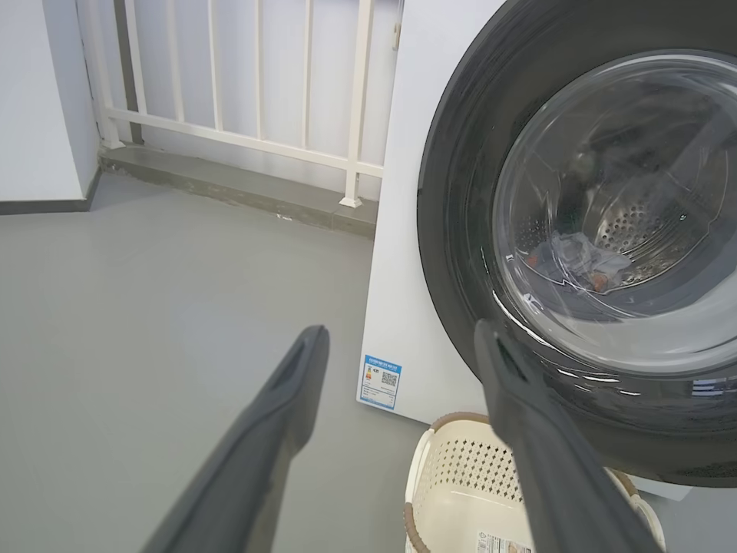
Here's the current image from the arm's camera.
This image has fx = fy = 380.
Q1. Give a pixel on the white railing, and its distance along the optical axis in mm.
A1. (x=259, y=77), 1111 millimetres

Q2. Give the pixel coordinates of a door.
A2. (x=460, y=193)

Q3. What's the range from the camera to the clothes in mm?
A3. About 465 millimetres from the camera.

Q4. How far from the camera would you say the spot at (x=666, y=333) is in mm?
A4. Maybe 434 millimetres.

